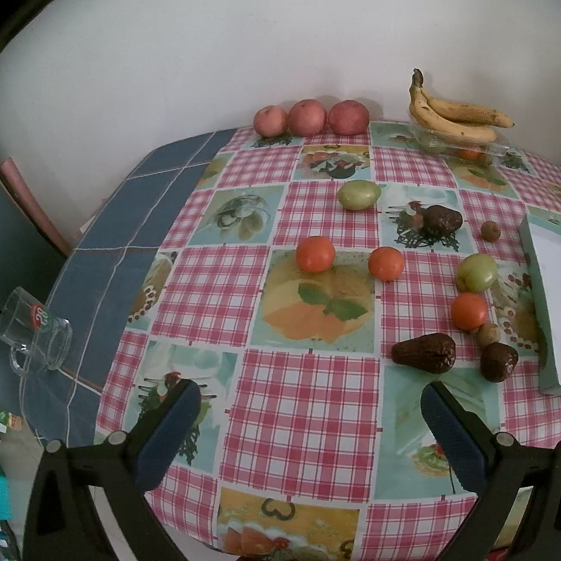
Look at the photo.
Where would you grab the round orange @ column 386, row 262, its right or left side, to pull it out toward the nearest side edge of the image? right
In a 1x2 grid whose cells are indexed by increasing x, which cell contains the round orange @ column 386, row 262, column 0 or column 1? column 1
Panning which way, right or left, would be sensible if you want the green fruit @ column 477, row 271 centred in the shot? right
